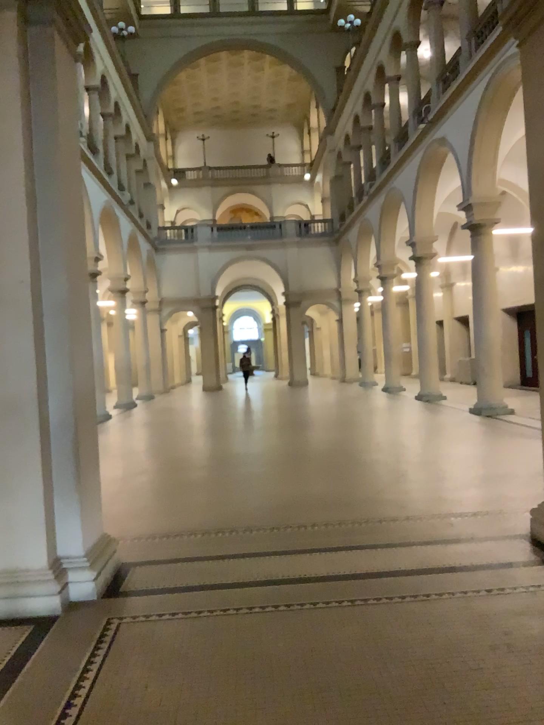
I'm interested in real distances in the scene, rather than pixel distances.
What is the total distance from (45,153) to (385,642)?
145 inches

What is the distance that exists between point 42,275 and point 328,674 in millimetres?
2969

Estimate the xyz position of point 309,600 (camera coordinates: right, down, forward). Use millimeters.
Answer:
(238, 1538, 3797)

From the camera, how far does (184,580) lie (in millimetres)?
4227

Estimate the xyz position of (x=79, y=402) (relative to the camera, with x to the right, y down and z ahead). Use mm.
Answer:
(-1337, 332, 4238)

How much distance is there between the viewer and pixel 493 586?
3902 millimetres

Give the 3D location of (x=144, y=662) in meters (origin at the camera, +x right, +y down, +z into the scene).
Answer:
(-0.65, 1.59, 3.14)

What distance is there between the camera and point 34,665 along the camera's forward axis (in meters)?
3.15

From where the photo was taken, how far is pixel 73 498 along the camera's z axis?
13.9 feet

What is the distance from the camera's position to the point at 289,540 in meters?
4.99

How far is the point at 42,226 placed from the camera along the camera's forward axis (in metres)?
4.05

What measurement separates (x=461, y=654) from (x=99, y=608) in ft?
7.18

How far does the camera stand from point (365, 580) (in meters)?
4.08

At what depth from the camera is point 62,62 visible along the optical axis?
425 centimetres

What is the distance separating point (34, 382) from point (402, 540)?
307 centimetres

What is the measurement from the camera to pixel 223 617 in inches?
143
